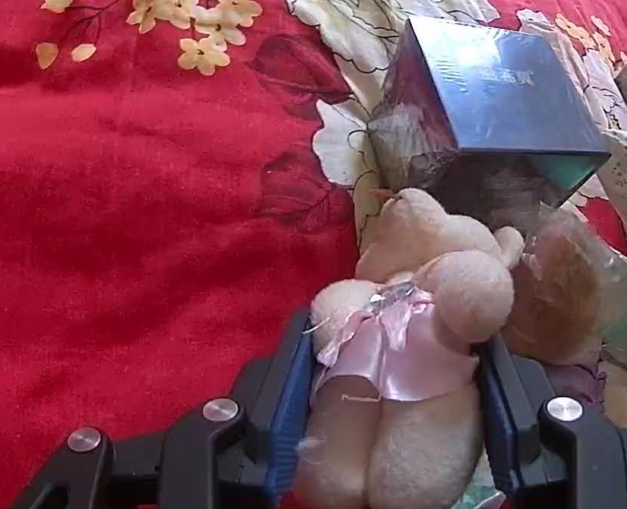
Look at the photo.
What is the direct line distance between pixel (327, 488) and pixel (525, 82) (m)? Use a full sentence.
The vector from pixel (327, 488) to pixel (525, 82) has a length of 0.164 meters.
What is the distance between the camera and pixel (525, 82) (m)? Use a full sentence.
Pixel (525, 82) sits 0.166 meters from the camera.
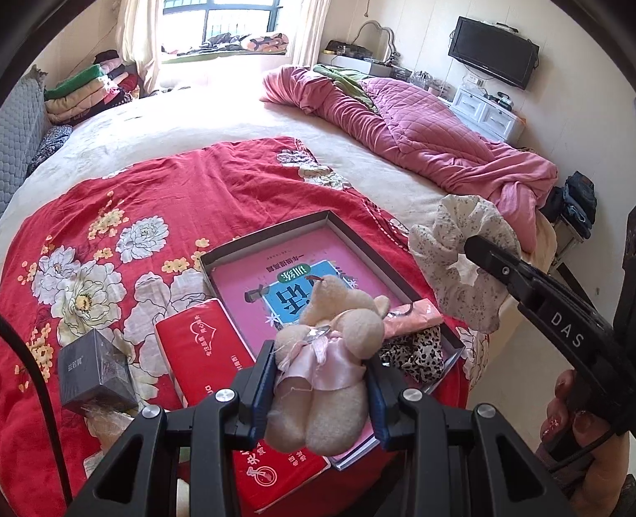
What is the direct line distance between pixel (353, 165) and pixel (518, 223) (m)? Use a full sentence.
The vector from pixel (353, 165) to pixel (518, 223) has a length of 0.485 meters.
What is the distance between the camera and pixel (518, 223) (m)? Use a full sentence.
Pixel (518, 223) sits 0.527 meters from the camera.
